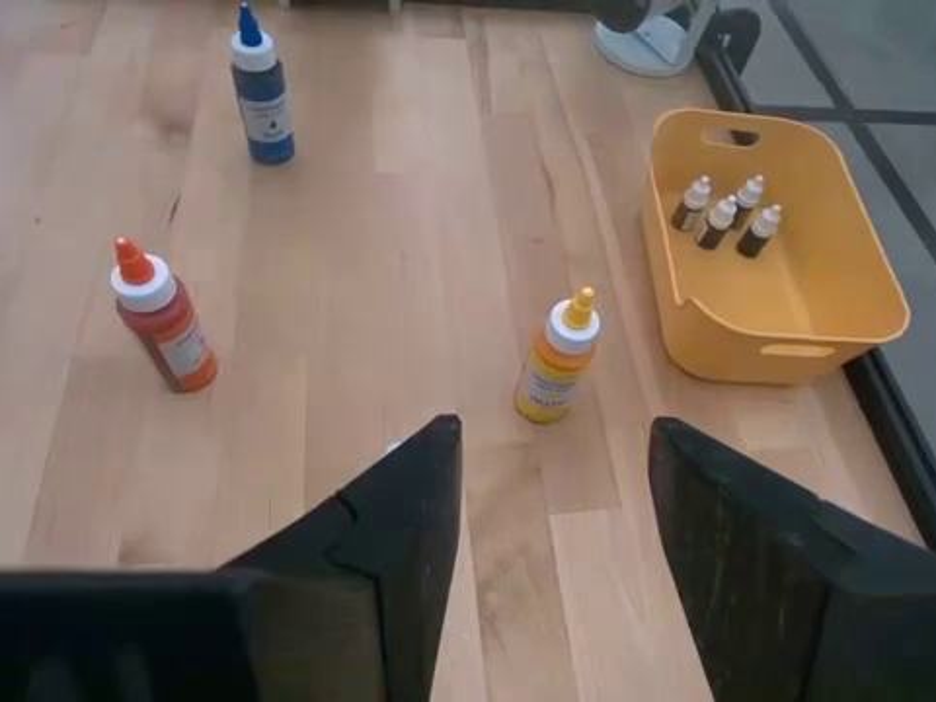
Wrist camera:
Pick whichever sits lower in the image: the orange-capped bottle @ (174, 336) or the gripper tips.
The gripper tips are lower in the image.
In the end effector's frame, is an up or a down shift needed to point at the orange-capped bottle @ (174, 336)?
It's down in the gripper's frame.
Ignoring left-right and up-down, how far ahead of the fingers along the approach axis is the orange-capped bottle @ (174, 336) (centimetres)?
Looks like 22.2 centimetres.
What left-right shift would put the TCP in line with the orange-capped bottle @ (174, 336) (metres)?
Close to 0.184 metres left.
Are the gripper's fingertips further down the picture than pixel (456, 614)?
No.
